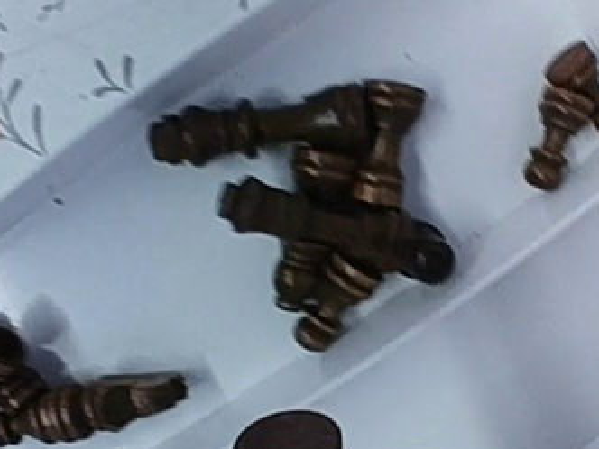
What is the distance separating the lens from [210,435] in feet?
0.508

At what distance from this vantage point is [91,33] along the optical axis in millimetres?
160

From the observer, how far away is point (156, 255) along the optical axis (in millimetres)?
164

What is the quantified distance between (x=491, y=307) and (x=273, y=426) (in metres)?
0.101

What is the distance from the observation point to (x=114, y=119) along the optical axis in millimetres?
134

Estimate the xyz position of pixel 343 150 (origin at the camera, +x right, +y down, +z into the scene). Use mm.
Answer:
(11, -18, 150)

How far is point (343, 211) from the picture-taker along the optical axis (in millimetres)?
150

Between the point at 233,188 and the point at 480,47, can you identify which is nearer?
the point at 233,188

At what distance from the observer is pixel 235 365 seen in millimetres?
168

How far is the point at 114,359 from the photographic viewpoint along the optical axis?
16.7 centimetres

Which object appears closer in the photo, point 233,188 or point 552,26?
point 233,188

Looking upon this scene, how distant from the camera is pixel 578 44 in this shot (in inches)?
6.01

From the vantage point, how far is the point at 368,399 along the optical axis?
6.71 inches

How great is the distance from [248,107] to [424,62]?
5.0 cm

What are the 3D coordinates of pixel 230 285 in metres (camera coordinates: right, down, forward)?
(-0.019, 0.017, 0.165)

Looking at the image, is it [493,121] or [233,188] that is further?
[493,121]

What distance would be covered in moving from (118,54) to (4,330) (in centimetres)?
8.2

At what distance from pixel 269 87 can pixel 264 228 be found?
4.2 cm

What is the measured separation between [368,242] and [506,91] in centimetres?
5.9

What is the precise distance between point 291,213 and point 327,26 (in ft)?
0.178

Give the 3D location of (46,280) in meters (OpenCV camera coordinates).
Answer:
(-0.072, 0.016, 0.165)
